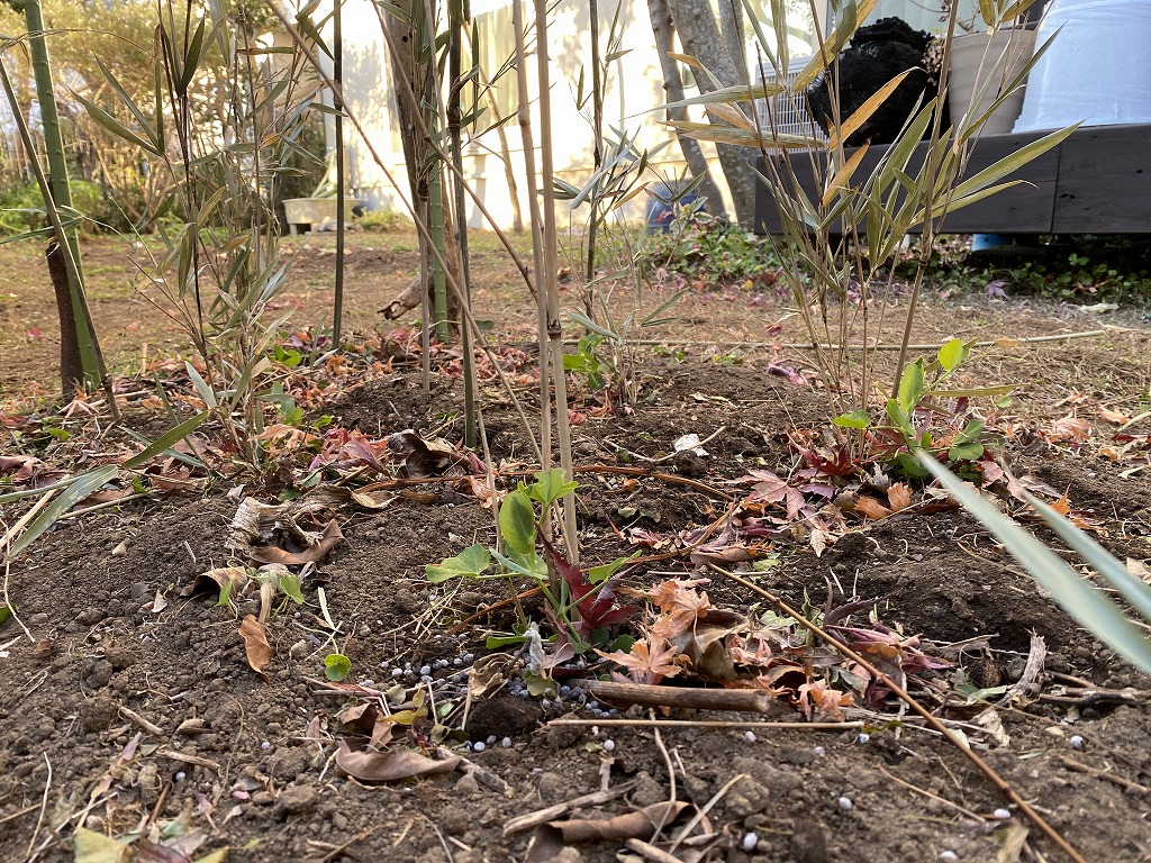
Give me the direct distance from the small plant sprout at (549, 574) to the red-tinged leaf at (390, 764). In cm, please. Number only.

15.2

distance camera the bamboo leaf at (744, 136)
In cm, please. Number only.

82.8

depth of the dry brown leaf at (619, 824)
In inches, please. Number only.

21.5

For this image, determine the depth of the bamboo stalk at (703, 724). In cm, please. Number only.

60.1

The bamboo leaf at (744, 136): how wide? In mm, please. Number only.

13

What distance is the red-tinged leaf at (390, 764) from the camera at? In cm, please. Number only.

59.9

